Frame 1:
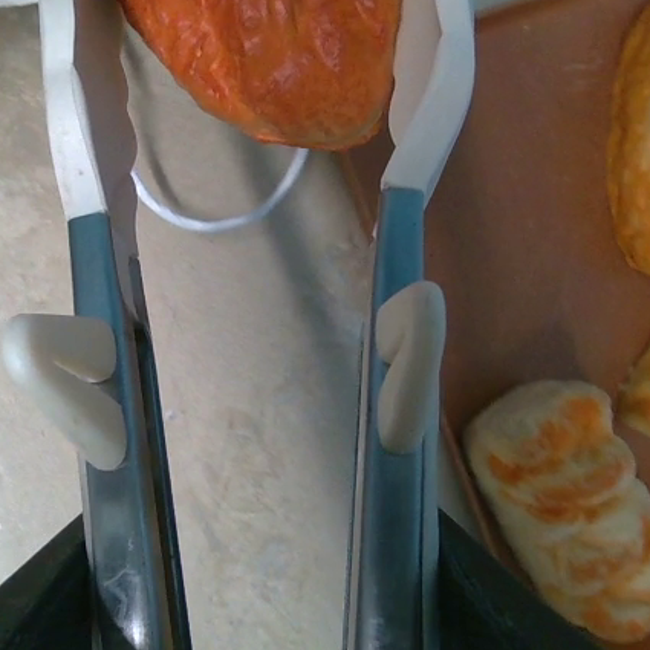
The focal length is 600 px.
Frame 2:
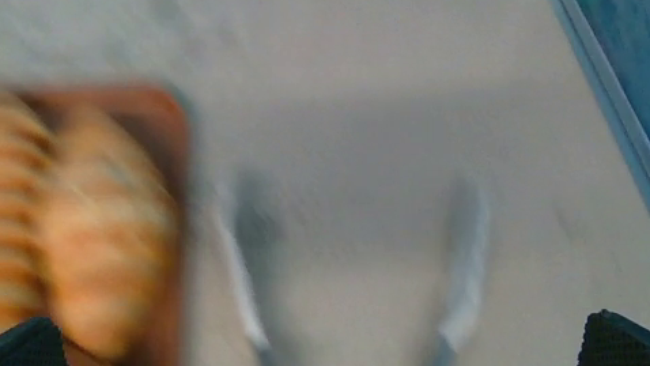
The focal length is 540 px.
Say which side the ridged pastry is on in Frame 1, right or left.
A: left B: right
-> B
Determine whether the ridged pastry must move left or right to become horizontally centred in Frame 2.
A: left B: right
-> B
